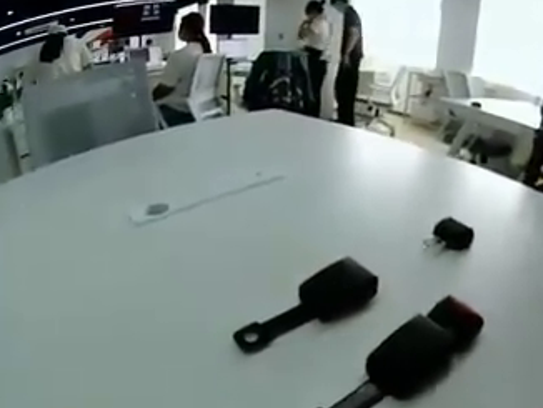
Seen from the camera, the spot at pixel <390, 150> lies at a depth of 80.6 centimeters.
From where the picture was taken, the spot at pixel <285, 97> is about 280.6 centimeters away.
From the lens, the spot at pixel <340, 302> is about 33.0 centimeters away.
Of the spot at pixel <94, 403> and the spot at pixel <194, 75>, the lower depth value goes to the spot at pixel <94, 403>.
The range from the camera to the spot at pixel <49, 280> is 38.7 centimeters.
